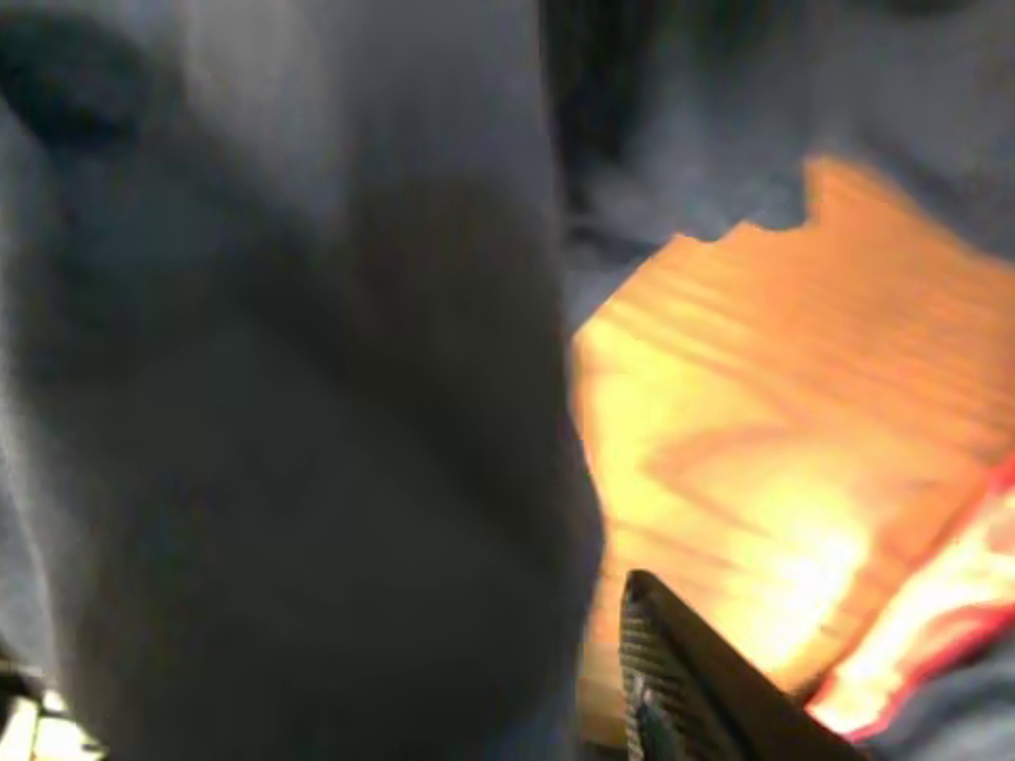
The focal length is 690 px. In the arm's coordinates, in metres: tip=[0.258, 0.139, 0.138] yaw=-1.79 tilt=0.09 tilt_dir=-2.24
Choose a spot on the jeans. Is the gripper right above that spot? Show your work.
Jeans: pixel (231, 402)
Where the gripper would land: (441, 276)
Gap right in the picture: about -0.054 m
Gap up in the picture: about -0.008 m
Picture right, in the arm's axes = (cos(yaw), sin(yaw)) = (cos(-1.79), sin(-1.79)) = (-0.217, -0.976)
Picture up, in the arm's axes = (-sin(yaw), cos(yaw)) = (0.976, -0.217)
Move = gap right * picture right + gap up * picture up = -0.054 * (-0.217, -0.976) + (-0.008) * (0.976, -0.217) = (0.004, 0.054) m
New position = tip + move = (0.258, 0.139) + (0.004, 0.054) = (0.262, 0.193) m
Length of the move = sqrt(0.004^2 + 0.054^2) = 0.054 m
Lined up (within 0.02 m)? 0.054 >= 0.02, so no
